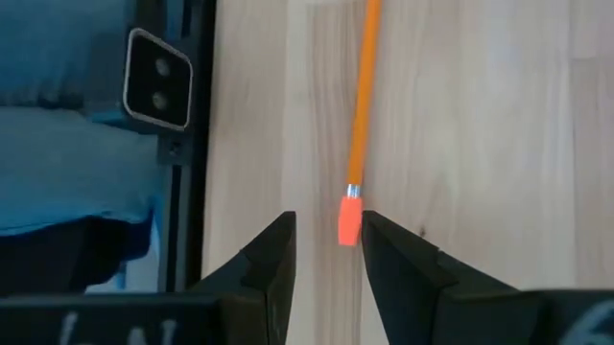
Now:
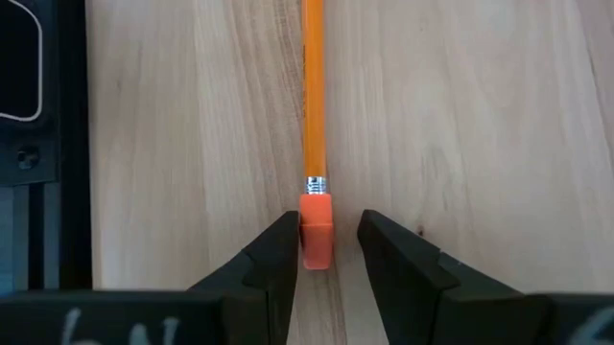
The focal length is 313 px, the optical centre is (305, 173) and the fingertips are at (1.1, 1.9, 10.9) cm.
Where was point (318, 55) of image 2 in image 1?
[367, 104]
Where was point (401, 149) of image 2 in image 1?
[417, 171]
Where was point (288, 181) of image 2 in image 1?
[336, 186]
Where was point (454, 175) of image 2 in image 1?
[452, 193]
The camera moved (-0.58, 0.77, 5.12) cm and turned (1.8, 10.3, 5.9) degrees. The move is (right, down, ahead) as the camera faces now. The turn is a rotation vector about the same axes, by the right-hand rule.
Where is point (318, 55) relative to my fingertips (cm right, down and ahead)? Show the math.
In image 1: (367, 104)
Lens distortion: small
Without the rotation = (367, 104) rotated by (-1.8, -10.3, -5.9) degrees = (303, 112)
Disparity in y = 112 − 55 = 57 px
Pixels from centre = 112 − 173 = -61 px
Depth = (focal length × move down − pixels from centre × move ahead) / disparity = (313 × 0.77 − (-61) × 5.12) / 57 = (241.01 − (-312.32)) / 57 = 553.33 / 57 = 9.7 cm
Right of the camera = (x − centre x) × depth / focal length = (318 − 305) × 9.7 / 313 = 0.4 cm
Down from the camera = (y − centre y) × depth / focal length = (55 − 173) × 9.7 / 313 = -3.7 cm
From the fingertips = (right, down, depth) − fingertips = (0.4, -3.7, 9.7) − (1.1, 1.9, 10.9) = (-0.7, -5.6, -1.2) cm
Between the fingers? no
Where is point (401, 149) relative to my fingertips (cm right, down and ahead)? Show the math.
In image 1: (417, 171)
Lens distortion: small
Without the rotation = (417, 171) rotated by (-1.8, -10.3, -5.9) degrees = (357, 173)
Disparity in x = 357 − 401 = -44 px
Pixels from centre = 357 − 305 = 52 px
Depth = (focal length × move right − pixels from centre × move ahead) / disparity = (313 × (-0.58) − 52 × 5.12) / (-44) = (-181.54 − 266.24) / (-44) = -447.78 / (-44) = 10.2 cm
Right of the camera = (x − centre x) × depth / focal length = (401 − 305) × 10.2 / 313 = 3.1 cm
Down from the camera = (y − centre y) × depth / focal length = (149 − 173) × 10.2 / 313 = -0.8 cm
From the fingertips = (right, down, depth) − fingertips = (3.1, -0.8, 10.2) − (1.1, 1.9, 10.9) = (2.0, -2.7, -0.7) cm
Between the fingers? no
